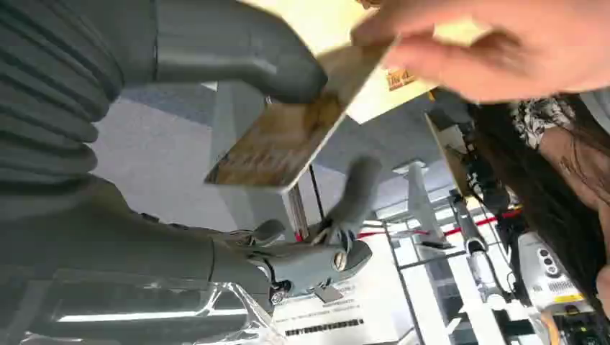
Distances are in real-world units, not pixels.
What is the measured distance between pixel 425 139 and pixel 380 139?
545 millimetres

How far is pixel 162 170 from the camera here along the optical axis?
90.44 inches

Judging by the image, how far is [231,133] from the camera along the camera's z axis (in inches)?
49.19

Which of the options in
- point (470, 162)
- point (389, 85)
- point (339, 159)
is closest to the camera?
point (389, 85)

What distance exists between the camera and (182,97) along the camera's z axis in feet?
5.43

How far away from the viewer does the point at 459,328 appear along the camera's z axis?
4.52 metres

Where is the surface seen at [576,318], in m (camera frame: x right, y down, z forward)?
(1.226, 0.650, 1.397)

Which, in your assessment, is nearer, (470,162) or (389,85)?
(389,85)

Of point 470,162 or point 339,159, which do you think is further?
point 339,159

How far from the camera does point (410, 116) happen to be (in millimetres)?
2549

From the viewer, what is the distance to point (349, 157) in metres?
2.99

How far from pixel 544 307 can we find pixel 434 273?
11.966 ft

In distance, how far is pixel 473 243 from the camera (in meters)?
1.67

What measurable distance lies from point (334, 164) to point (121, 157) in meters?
1.81

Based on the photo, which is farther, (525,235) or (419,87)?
(525,235)

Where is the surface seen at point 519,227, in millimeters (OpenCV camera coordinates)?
(1113, 275, 1609)

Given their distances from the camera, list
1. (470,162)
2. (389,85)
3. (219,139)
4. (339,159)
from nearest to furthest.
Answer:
(389,85) < (219,139) < (470,162) < (339,159)

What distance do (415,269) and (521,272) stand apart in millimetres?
3691

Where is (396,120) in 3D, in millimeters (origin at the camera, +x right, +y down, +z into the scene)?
(749, -449, 2559)

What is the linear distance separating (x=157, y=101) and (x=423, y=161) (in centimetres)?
288.8

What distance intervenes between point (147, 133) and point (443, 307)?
472.7 centimetres

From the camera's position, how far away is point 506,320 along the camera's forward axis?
166.68 inches

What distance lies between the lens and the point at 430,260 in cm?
488.9
